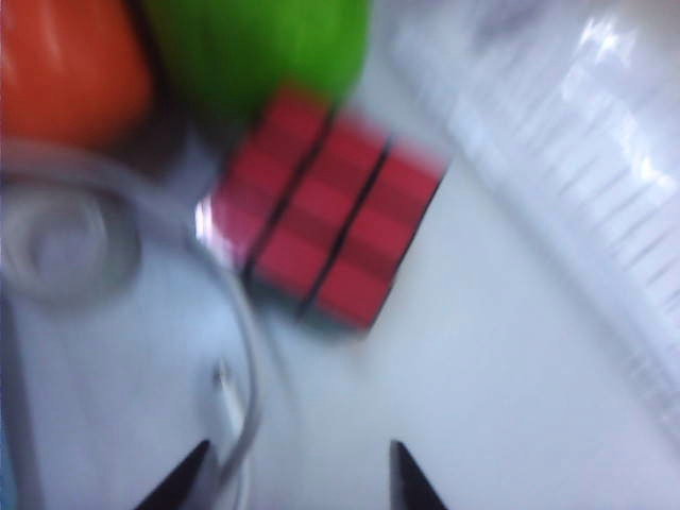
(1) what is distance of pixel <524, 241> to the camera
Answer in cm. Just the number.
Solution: 19.1
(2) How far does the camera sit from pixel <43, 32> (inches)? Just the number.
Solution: 4.9
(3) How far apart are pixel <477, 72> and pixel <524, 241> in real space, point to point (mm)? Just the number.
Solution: 72
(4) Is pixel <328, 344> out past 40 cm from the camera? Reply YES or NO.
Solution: NO
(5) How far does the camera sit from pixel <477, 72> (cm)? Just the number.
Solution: 19.9
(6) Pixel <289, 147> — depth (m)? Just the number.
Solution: 0.127
